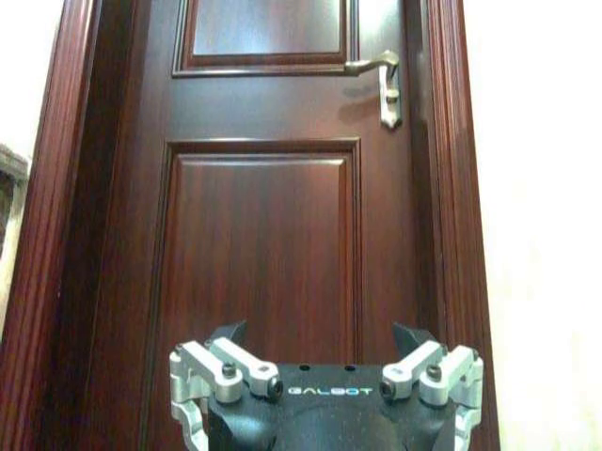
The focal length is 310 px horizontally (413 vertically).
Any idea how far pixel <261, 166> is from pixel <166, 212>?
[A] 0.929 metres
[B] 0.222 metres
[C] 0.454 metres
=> B
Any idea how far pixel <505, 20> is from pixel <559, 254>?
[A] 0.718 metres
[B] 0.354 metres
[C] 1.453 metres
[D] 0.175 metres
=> B
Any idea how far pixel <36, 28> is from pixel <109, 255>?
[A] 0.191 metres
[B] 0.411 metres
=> B
